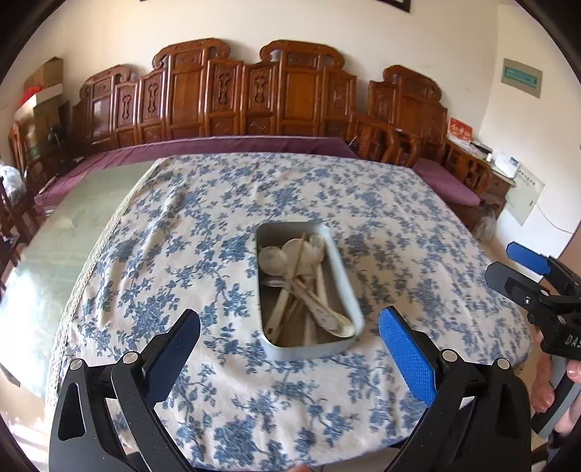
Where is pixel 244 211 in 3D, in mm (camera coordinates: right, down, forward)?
(-98, -78, 471)

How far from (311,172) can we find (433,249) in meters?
0.40

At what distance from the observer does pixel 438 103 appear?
1.15m

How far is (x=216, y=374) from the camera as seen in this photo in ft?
0.77

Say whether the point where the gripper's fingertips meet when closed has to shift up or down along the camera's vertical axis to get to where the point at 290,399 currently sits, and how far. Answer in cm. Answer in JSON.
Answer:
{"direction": "down", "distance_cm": 14.7}

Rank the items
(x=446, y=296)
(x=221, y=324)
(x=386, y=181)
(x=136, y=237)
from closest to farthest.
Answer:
(x=221, y=324), (x=446, y=296), (x=136, y=237), (x=386, y=181)

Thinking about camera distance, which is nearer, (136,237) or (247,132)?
(136,237)

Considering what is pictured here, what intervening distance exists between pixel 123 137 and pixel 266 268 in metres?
1.55

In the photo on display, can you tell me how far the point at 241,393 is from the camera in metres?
0.22

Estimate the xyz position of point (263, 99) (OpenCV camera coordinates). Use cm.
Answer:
(-15.9, -88.8, 112.8)

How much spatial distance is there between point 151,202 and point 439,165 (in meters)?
1.75

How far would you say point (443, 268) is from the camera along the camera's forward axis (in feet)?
1.33

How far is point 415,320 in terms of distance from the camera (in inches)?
12.29

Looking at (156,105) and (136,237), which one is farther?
(156,105)

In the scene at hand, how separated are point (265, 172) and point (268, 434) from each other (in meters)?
0.60

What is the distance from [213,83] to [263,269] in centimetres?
130.7

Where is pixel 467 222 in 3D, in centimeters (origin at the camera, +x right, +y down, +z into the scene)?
(112.6, -15.7, 108.0)

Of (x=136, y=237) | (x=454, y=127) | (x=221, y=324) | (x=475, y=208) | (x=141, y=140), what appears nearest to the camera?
(x=221, y=324)

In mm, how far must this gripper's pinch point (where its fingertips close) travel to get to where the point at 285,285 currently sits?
190

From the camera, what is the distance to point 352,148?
3.874ft

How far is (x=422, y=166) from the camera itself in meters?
1.14

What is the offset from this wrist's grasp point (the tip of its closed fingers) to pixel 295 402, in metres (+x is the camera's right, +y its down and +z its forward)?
(0.006, 0.151, 0.089)

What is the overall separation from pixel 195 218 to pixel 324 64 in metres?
1.29

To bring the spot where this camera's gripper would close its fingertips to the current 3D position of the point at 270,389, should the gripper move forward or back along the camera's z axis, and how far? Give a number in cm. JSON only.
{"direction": "forward", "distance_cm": 9.9}

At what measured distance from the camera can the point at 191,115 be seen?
3.648ft

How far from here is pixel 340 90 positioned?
112.9cm

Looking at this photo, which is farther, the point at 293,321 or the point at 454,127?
the point at 454,127
